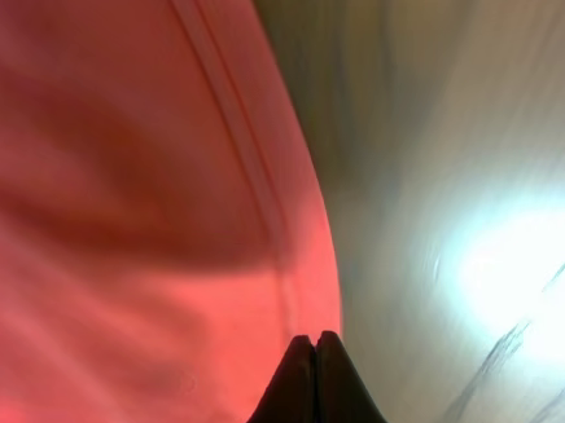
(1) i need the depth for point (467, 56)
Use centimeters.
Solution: approximately 9.5 centimeters
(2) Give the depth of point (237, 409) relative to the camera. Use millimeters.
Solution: approximately 141 millimeters
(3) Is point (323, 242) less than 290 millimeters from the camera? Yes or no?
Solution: yes
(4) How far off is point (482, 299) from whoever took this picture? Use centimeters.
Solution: approximately 11.5 centimeters
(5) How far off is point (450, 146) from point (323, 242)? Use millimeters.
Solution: approximately 42 millimeters
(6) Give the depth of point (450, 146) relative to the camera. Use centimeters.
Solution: approximately 10.3 centimeters
